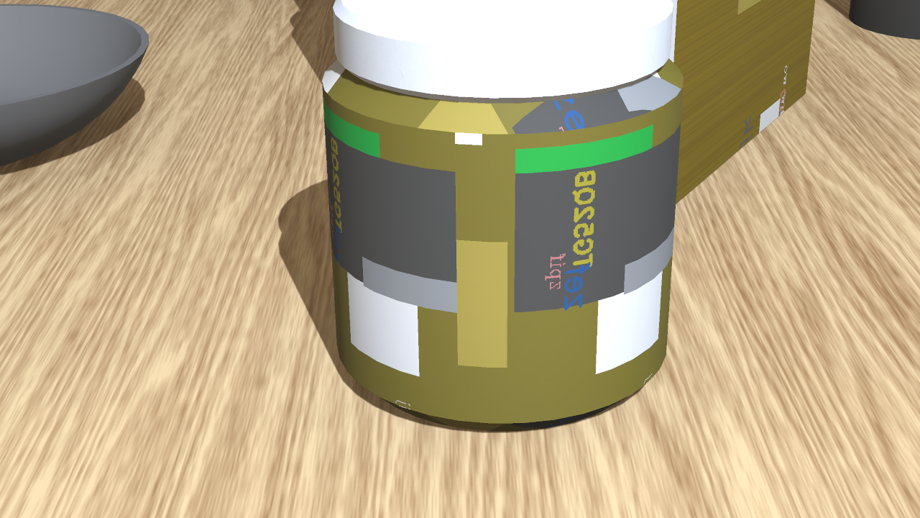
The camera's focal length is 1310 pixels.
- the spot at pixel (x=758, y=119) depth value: 512 mm
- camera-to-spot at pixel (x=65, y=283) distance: 401 mm
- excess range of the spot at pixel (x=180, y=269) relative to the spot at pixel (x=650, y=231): 98 mm
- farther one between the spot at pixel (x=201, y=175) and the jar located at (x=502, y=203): the spot at pixel (x=201, y=175)
